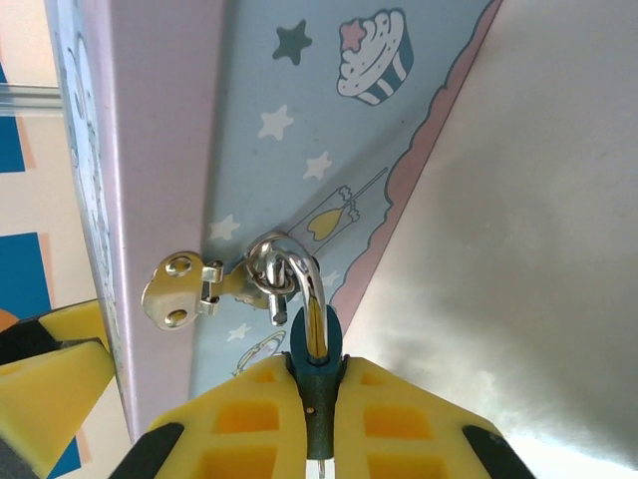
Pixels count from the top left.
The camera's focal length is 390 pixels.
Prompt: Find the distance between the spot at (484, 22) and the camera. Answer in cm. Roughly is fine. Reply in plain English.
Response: The camera is 8 centimeters from the spot at (484, 22).

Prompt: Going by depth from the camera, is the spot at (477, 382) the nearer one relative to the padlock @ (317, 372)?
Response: no

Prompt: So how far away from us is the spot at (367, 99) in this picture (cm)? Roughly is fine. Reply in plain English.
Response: It's 8 centimeters away.

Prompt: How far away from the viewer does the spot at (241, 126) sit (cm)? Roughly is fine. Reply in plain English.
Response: About 7 centimeters from the camera.

